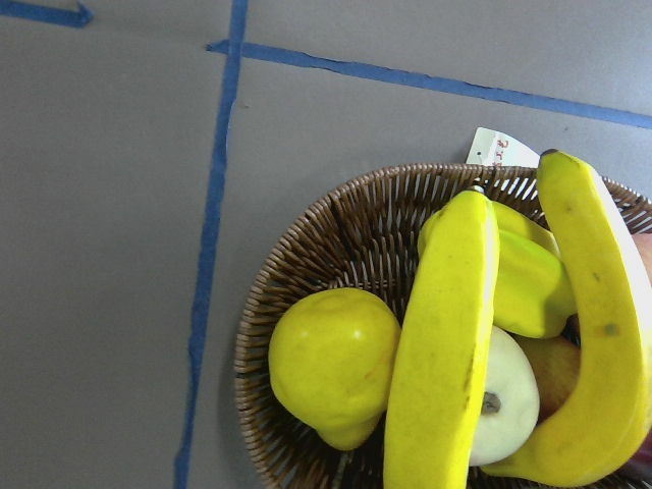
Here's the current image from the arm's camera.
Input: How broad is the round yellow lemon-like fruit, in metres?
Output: 0.060 m
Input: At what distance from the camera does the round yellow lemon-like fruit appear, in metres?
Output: 0.219 m
